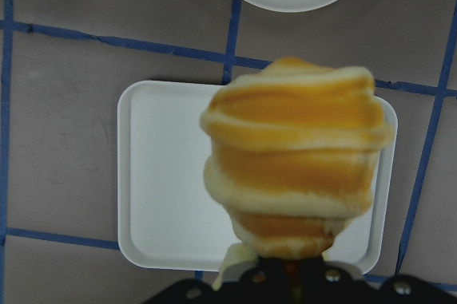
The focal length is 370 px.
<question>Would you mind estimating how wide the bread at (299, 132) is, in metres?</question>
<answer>Around 0.061 metres across.</answer>
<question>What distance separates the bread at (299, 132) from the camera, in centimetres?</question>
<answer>About 11.1 centimetres from the camera.</answer>
